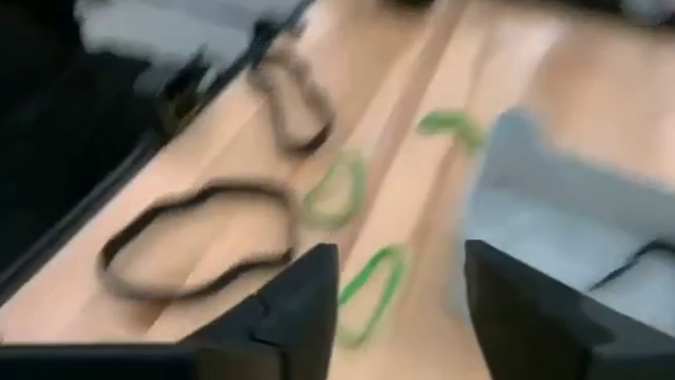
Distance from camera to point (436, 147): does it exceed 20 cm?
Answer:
Yes
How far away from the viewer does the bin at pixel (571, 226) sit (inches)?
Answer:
12.8 in
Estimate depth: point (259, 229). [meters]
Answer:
0.319 m
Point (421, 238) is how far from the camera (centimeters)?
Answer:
31.8 cm
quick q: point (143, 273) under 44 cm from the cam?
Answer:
Yes
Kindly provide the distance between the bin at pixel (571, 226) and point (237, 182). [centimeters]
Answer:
26.2 cm
